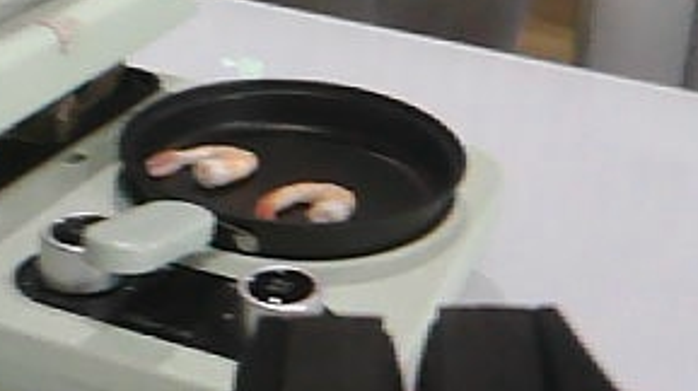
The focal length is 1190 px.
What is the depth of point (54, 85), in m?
0.515
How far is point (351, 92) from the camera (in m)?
0.627
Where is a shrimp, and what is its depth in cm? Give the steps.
Position in the image: (332, 201)
Opposite edges: (257, 202), (353, 202)
Apparent span = 353 - 257 = 96 px
Physical span ~ 4.4 cm
Distance = focal length * physical span / apparent span = 1190 * 4.4 / 96 = 54.5 cm
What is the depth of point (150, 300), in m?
0.454
